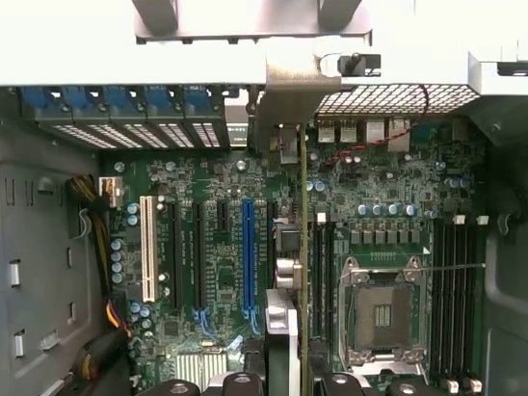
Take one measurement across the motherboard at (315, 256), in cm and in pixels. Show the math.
Real size ~ 31.5 cm
Endpoints: (111, 259), (482, 254)
Apparent size = sqrt((482 - 111)**2 + (259 - 254)**2) = 371 px
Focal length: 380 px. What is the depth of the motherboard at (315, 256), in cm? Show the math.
Depth = focal length * real size / apparent size = 380 * 31.5 / 371 = 32.3 cm
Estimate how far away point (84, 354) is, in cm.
25.3
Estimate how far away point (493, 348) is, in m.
0.324
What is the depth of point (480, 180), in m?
0.324
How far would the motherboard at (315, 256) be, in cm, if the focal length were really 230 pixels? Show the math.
Depth = focal length * real size / apparent size = 230 * 31.5 / 371 = 19.5 cm
